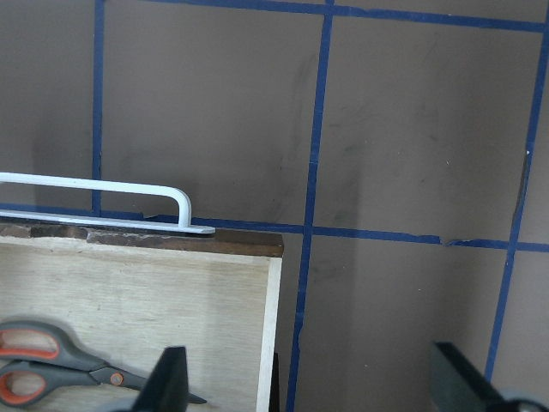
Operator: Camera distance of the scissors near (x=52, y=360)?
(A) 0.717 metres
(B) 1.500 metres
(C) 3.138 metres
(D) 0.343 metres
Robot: D
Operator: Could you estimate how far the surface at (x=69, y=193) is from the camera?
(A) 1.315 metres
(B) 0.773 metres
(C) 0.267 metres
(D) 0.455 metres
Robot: D
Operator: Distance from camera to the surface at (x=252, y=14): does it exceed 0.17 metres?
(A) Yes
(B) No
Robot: A
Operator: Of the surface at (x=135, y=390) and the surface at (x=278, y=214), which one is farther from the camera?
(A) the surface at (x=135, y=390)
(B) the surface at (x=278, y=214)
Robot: B
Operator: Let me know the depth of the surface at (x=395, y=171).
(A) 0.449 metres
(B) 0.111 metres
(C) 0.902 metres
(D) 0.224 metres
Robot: A
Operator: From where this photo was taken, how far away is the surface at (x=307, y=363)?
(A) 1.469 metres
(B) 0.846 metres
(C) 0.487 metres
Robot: C
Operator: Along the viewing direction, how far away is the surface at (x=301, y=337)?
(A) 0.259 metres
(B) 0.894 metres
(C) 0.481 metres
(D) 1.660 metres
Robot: C
